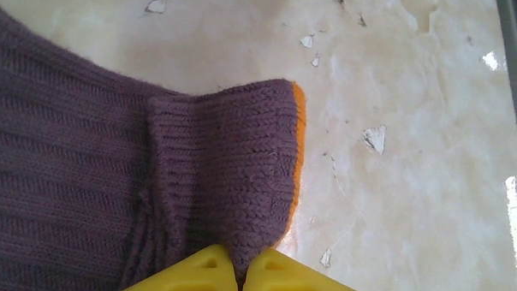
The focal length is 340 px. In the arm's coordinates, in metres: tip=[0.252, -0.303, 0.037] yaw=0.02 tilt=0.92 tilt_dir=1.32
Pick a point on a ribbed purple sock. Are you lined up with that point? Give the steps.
Ribbed purple sock: at (107, 175)
Going straight down, the gripper lands at: (218, 270)
Error right in the picture ≈ -0.039 m
Error up in the picture ≈ 0.029 m
Picture right, in the arm's axes = (cos(yaw), sin(yaw)) = (cos(0.02), sin(0.02)) = (1.000, 0.020)
Picture up, in the arm's axes = (-sin(yaw), cos(yaw)) = (-0.020, 1.000)
Move = error right × picture right + error up × picture up = -0.039 × (1.000, 0.020) + 0.029 × (-0.020, 1.000) = (-0.040, 0.028) m
Goal = tip + move = (0.252, -0.303) + (-0.040, 0.028) = (0.212, -0.275) m
Length of the move = √((-0.040)² + 0.028²) = 0.049 m
Lined up (within 0.02 m)? 0.049 ≥ 0.02, so no
